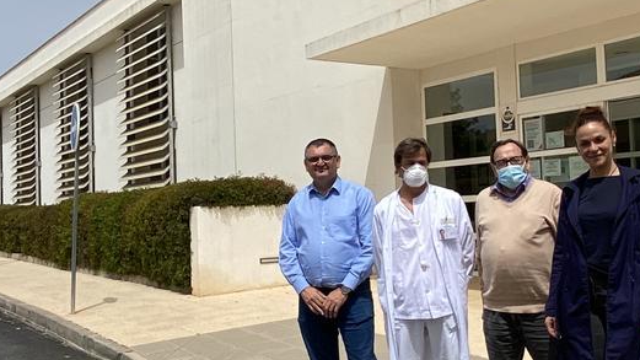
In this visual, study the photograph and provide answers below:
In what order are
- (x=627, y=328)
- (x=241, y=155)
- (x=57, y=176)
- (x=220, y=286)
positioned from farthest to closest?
(x=57, y=176)
(x=241, y=155)
(x=220, y=286)
(x=627, y=328)

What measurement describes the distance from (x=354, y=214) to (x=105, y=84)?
22.3 meters

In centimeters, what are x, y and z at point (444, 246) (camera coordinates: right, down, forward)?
(69, 37, 450)

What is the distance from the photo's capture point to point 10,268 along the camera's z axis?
19.6 m

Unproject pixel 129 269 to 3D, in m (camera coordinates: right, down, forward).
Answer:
(-3.54, 1.66, 15.05)

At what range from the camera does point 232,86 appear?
18.3 meters

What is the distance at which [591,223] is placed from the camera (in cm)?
381

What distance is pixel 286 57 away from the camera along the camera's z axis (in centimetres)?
1660

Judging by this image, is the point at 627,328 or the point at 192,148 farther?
the point at 192,148

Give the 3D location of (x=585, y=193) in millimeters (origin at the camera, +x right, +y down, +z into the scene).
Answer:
(1294, 64, 3907)

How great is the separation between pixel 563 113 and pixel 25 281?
10.7 metres

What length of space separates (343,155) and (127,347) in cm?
726

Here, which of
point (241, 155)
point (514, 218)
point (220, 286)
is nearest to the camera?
point (514, 218)

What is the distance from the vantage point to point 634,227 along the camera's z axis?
3.66m

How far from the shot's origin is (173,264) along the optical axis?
43.3 ft

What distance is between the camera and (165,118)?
70.5 feet

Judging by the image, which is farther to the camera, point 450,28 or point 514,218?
point 450,28

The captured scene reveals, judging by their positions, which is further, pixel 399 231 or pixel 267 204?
pixel 267 204

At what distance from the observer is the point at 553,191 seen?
4362mm

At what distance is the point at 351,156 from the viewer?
1501cm

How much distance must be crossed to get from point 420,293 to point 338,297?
499 millimetres

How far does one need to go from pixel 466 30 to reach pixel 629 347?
8614 mm

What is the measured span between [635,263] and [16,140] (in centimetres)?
3487
